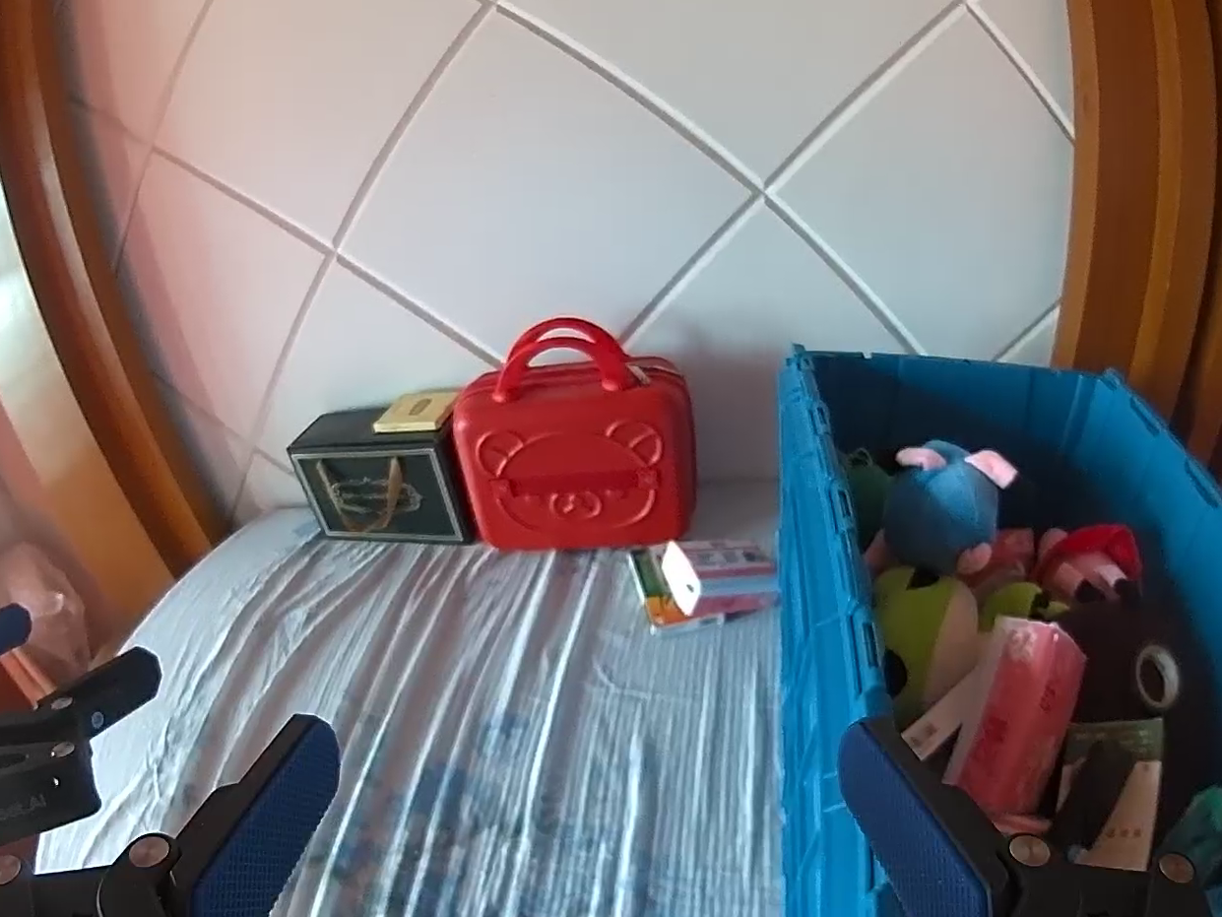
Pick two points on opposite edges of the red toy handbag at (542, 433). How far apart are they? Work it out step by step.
Physical span ~ 28.6 cm
Endpoints: (455, 438), (692, 427)
Apparent span = sqrt((692 - 455)**2 + (438 - 427)**2) = 237 px
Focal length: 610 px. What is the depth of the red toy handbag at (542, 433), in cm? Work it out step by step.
Depth = focal length * physical span / apparent span = 610 * 28.6 / 237 = 73.6 cm
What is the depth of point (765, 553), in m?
0.713
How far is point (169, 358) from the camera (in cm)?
84.9
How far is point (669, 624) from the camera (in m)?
0.685
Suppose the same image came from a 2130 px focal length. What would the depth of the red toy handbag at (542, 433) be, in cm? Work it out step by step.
Depth = focal length * physical span / apparent span = 2130 * 28.6 / 237 = 257.0 cm
